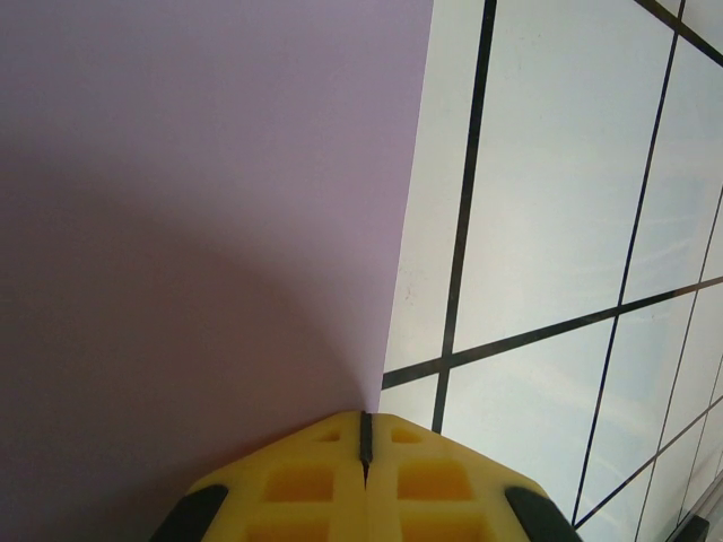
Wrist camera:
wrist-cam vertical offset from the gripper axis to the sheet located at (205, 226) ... up: 5.0 cm
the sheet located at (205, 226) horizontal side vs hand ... left
